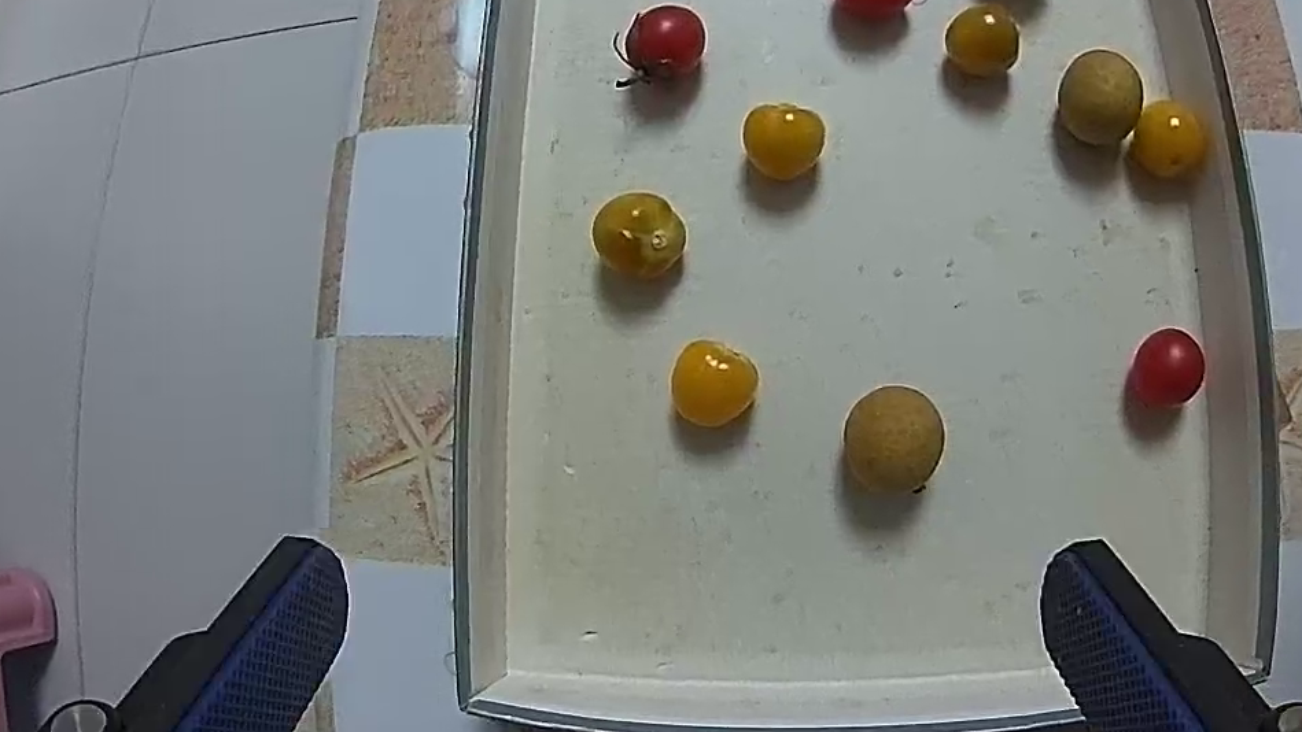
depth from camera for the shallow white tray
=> 8.7 in
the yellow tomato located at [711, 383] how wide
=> 0.8 in
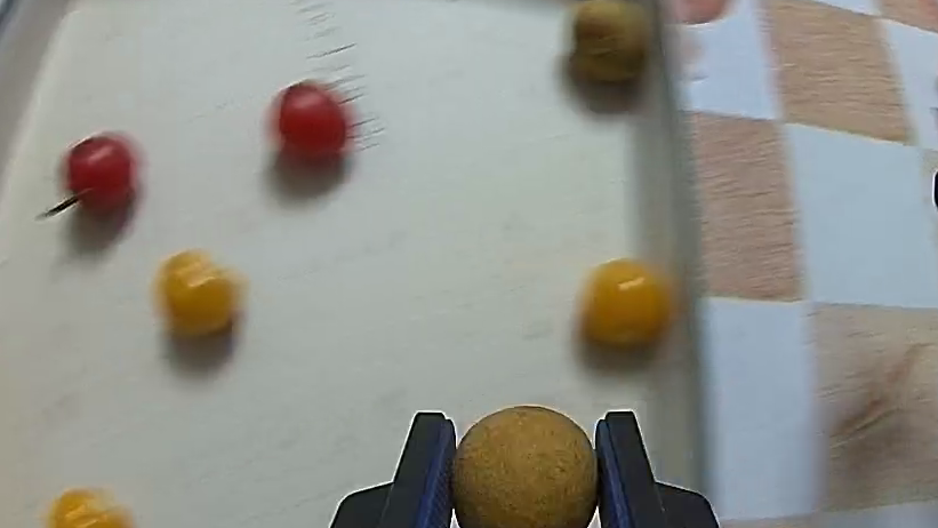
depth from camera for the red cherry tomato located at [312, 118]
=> 7.2 in
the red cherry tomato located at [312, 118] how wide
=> 0.8 in
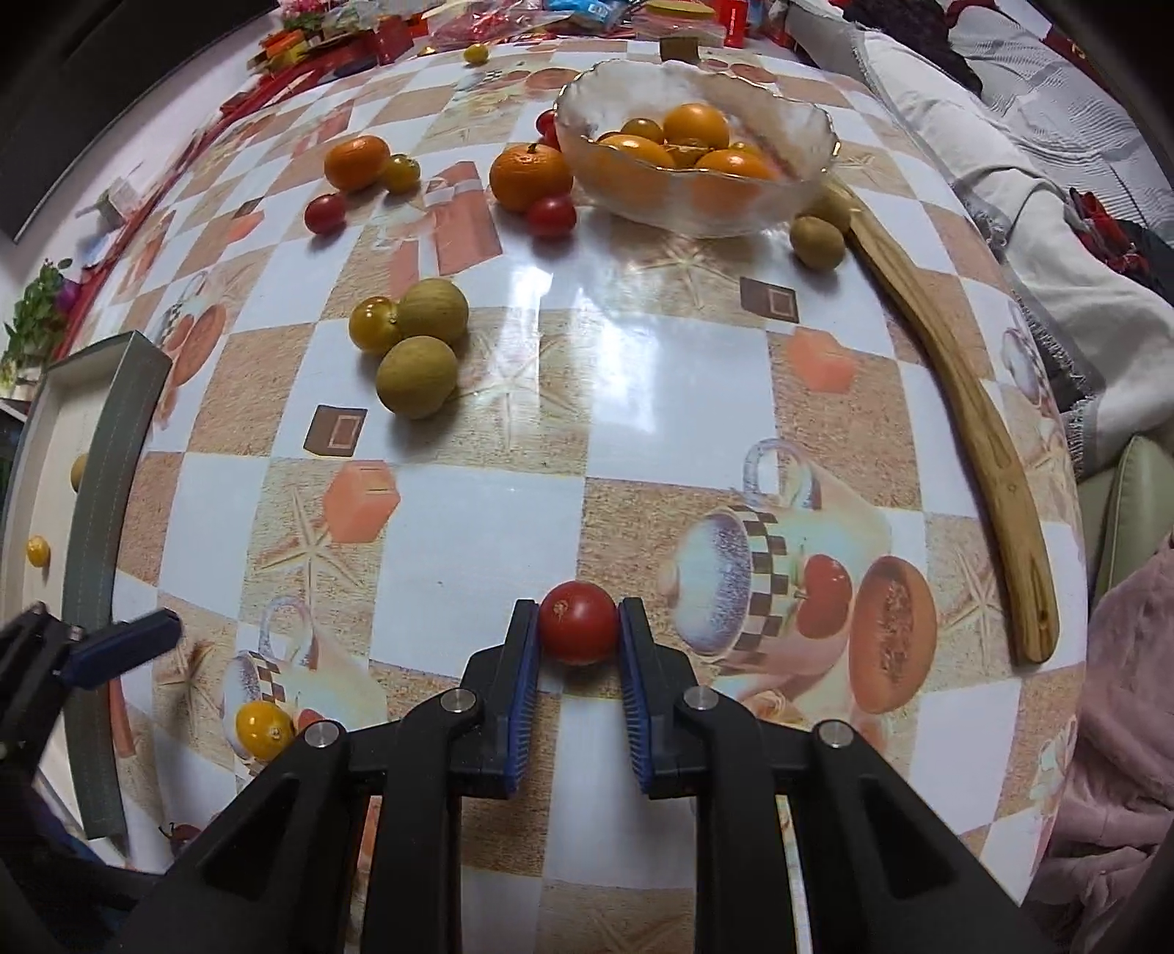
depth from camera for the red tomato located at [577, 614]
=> 4.3 in
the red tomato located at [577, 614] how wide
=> 0.8 in
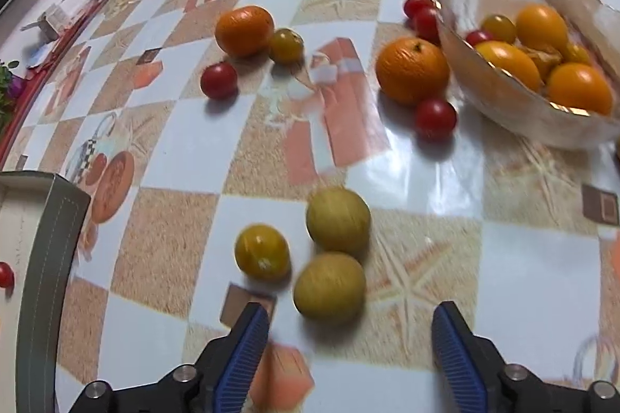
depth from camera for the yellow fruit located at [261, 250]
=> 4.9 in
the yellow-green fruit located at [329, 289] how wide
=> 1.0 in
